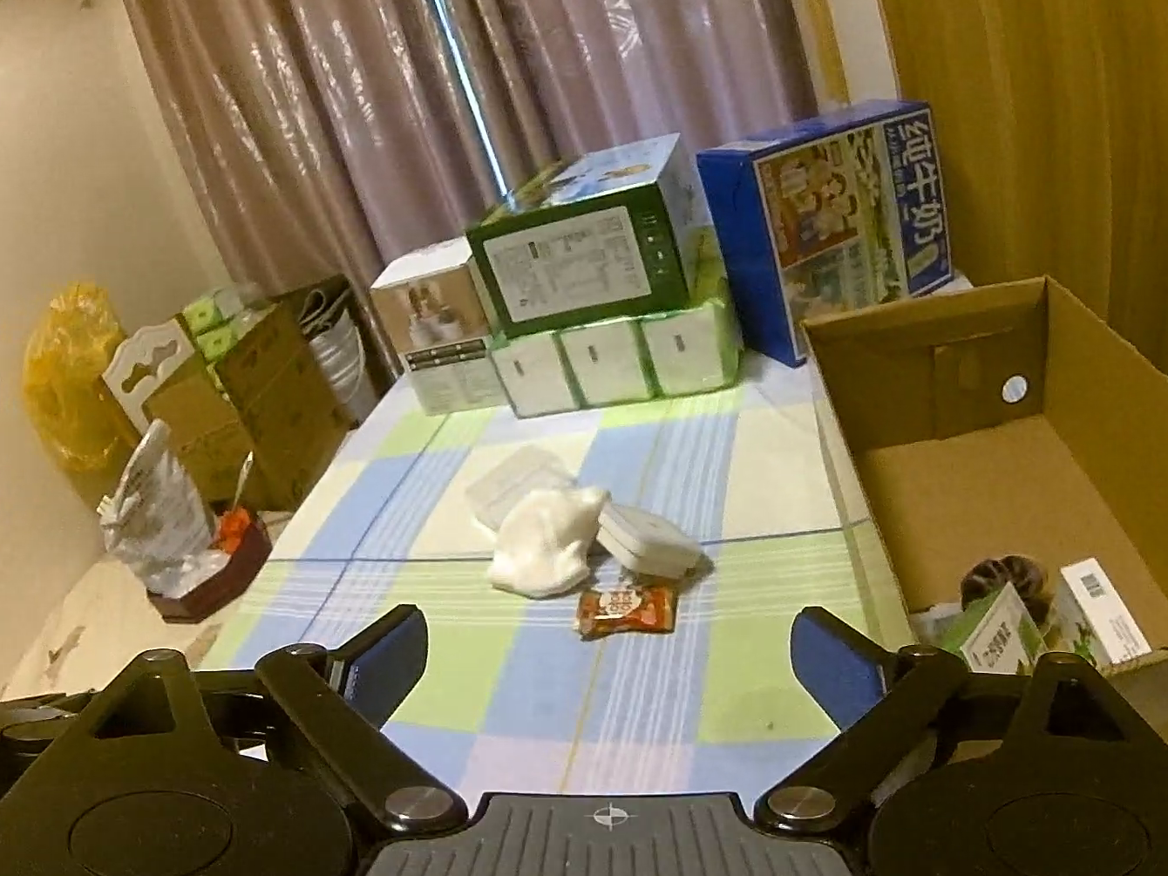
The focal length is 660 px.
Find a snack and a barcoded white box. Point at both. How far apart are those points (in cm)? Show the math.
Snack: at (628, 608), depth ≈ 44.7 cm
Barcoded white box: at (1092, 624), depth ≈ 28.0 cm
Offset in the image plane ≈ 25.3 cm
Depth offset = 44.7 - 28.0 = 16.7 cm
Distance = √(offset in the image plane² + depth offset²) = √(25.3² + 16.7²) = 30.3 cm
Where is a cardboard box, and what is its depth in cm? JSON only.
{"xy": [831, 207], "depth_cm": 59.6}
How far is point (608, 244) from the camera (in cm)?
59.8
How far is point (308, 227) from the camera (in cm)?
172.0
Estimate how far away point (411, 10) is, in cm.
131.0
